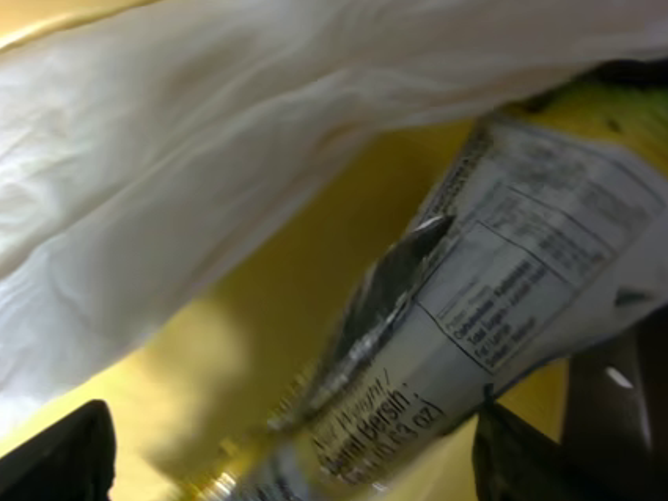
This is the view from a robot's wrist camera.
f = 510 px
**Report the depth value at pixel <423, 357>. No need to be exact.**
4 inches

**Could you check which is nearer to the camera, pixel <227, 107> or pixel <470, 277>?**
Pixel <470, 277>

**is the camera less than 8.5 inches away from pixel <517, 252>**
Yes

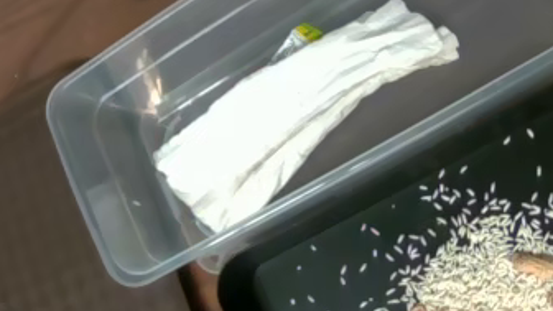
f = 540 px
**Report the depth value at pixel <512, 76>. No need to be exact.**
10 inches

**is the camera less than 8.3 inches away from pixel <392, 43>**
No

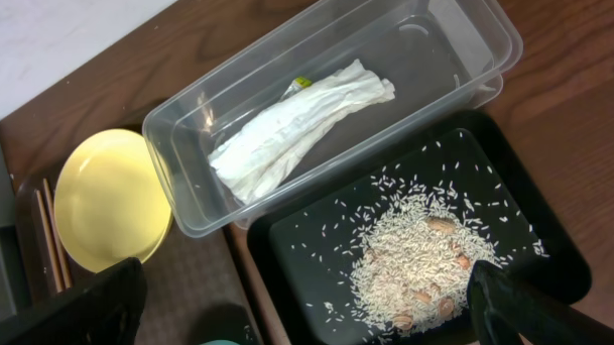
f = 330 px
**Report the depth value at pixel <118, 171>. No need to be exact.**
17 inches

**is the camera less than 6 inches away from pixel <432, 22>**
No

